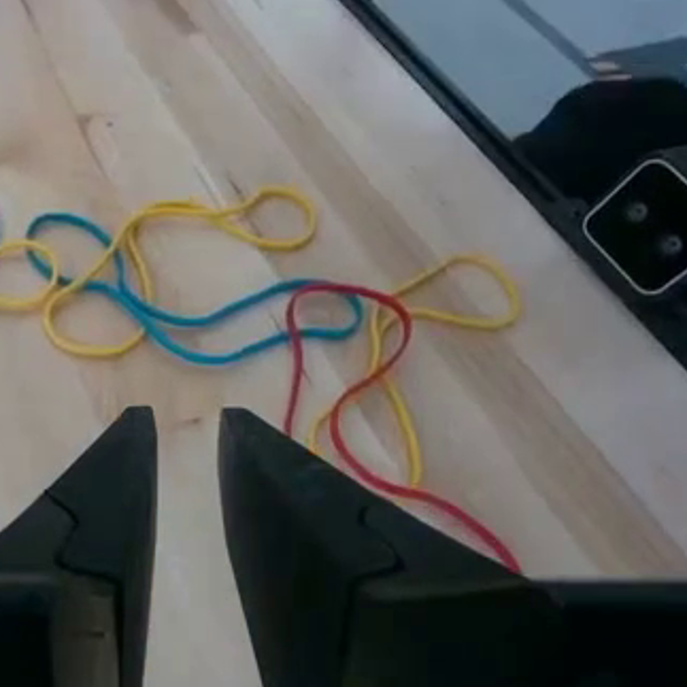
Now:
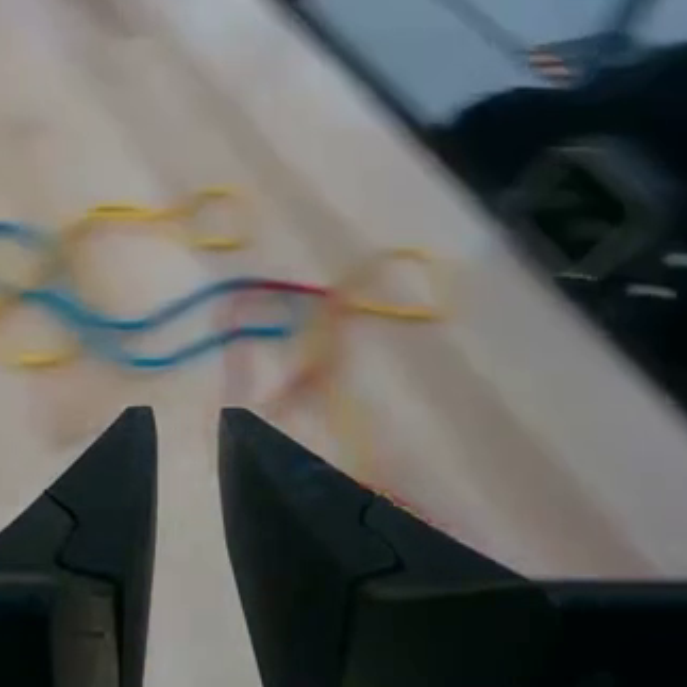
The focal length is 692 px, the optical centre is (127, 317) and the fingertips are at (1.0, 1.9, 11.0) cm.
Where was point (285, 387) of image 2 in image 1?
[345, 388]
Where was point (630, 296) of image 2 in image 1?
out of view
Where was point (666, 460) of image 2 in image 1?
out of view
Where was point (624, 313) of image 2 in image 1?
out of view
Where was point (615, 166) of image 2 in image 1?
out of view
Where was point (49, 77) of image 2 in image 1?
[115, 72]
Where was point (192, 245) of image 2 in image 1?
[254, 245]
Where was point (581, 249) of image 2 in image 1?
[654, 265]
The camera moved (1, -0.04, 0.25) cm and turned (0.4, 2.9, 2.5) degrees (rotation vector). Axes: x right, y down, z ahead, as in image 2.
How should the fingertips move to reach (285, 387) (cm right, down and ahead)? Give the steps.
Match in image 1: (345, 388)
Lens distortion: small
Without the rotation = (345, 388) rotated by (-0.4, -2.9, -2.5) degrees = (310, 383)
Shift in x = 310 - 285 = 25 px
Pixels from centre = 310 - 127 = 183 px
Depth = (focal length * move right - pixels from centre * move ahead) / shift = (692 * 1 - 183 * 0.25) / 25 = (692 - 45.75) / 25 = 646.25 / 25 = 25.9 cm
Right of the camera = (x - centre x) * depth / focal length = (285 - 127) * 25.9 / 692 = 5.9 cm
Down from the camera = (y - centre y) * depth / focal length = (387 - 317) * 25.9 / 692 = 2.6 cm
From the fingertips = (right, down, depth) - fingertips = (5.9, 2.6, 25.9) - (1.0, 1.9, 11.0) = (4.9, 0.7, 14.9) cm
Between the fingers? no
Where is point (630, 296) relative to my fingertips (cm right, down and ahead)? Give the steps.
Match in image 1: out of view, so can't triangulate
Depth: about 28.1 cm
Right of the camera: about 20.7 cm
Down from the camera: about -0.8 cm
From the fingertips = (right, down, depth) - fingertips = (20.7, -0.8, 28.1) - (1.0, 1.9, 11.0) = (19.7, -2.7, 17.1) cm
Between the fingers? no
